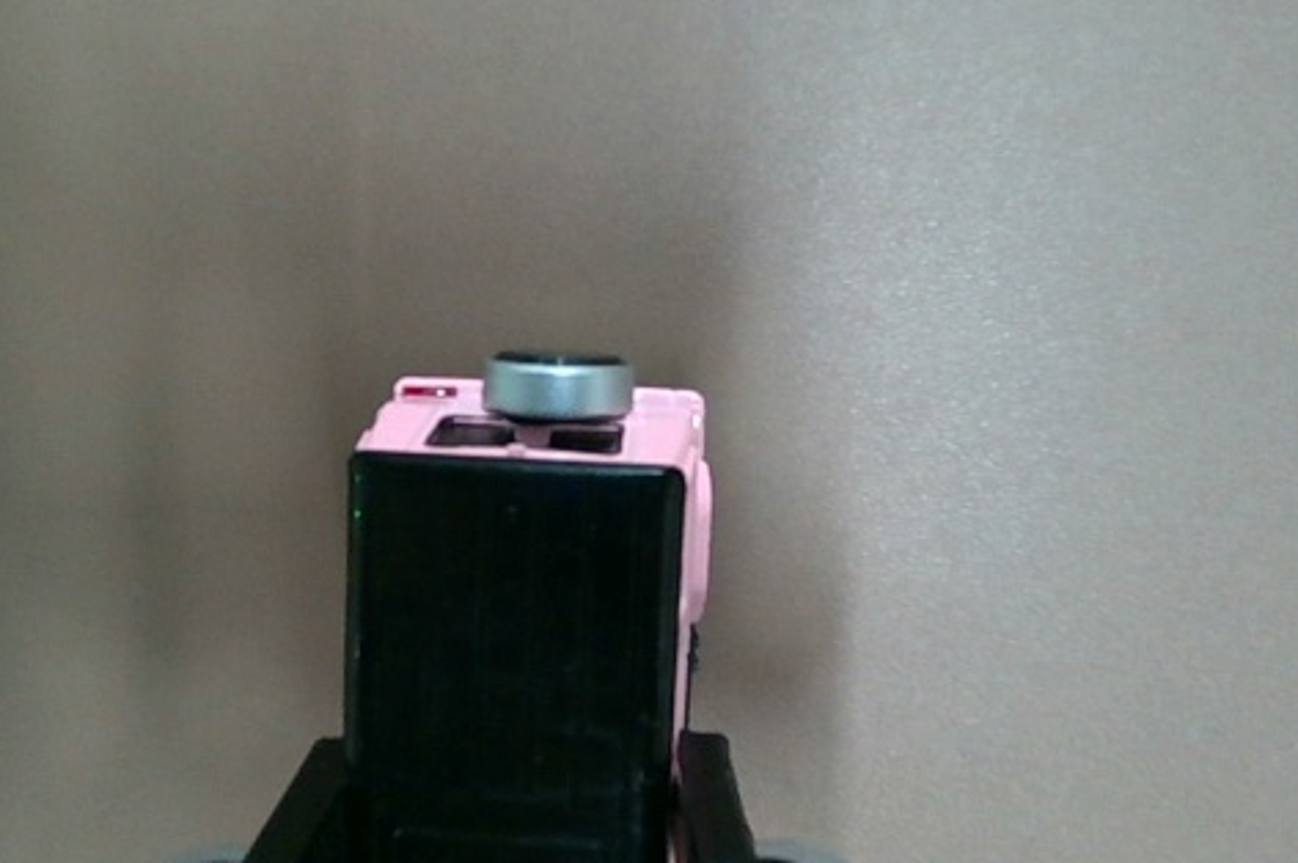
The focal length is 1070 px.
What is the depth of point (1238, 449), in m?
0.166
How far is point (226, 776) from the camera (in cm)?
19.1
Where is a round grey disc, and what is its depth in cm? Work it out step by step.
Location: (534, 388)
Edge pixels: (485, 386), (631, 386)
Size in pixels = 631 - 485 = 146 px
Real size ≈ 1.9 cm
Distance = focal length × real size / size in pixels = 1070 × 1.9 / 146 = 13.9 cm
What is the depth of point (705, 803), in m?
0.136
